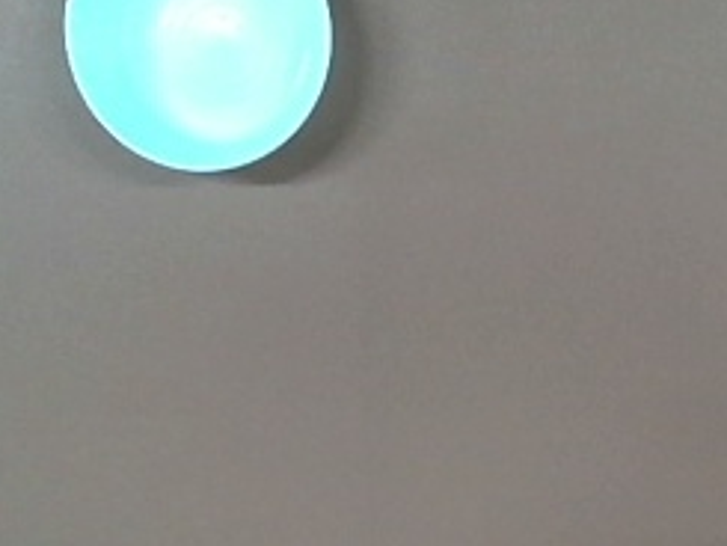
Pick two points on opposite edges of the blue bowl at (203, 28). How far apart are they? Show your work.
Real size ≈ 12.2 cm
Edge pixels: (63, 32), (333, 32)
Size in the image = 333 - 63 = 270 px
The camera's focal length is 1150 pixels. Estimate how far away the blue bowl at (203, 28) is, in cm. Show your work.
Distance from the camera = focal length * real size / size in the image = 1150 * 12.2 / 270 = 52.0 cm
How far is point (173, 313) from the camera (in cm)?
58.5
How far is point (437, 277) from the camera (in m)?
0.58
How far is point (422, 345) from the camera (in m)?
0.58
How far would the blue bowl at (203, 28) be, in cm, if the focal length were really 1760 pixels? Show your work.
Distance from the camera = focal length * real size / size in the image = 1760 * 12.2 / 270 = 79.5 cm
